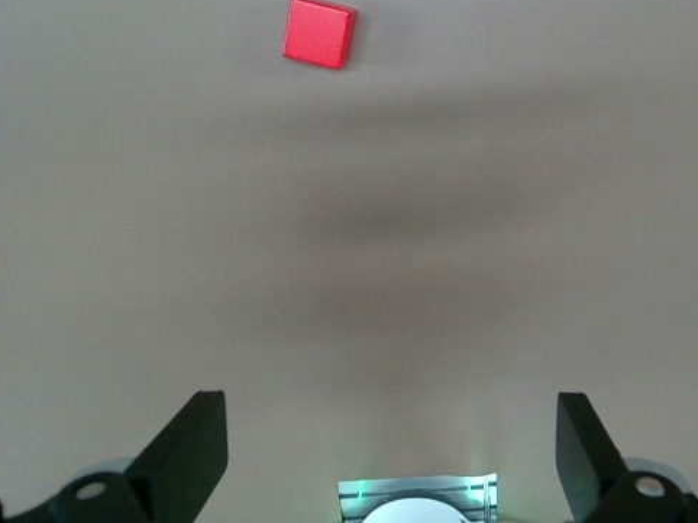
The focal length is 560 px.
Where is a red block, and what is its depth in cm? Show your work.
Position in the image: (319, 26)
Edges: (286, 26), (351, 39)
Size in pixels = √((351 - 286)² + (39 - 26)²) = 66 px
True size ≈ 5.3 cm
Distance from the camera = focal length × true size / size in pixels = 560 × 5.3 / 66 = 45.0 cm
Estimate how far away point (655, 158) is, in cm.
54.9
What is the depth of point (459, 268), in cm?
58.6
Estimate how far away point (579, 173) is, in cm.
55.2
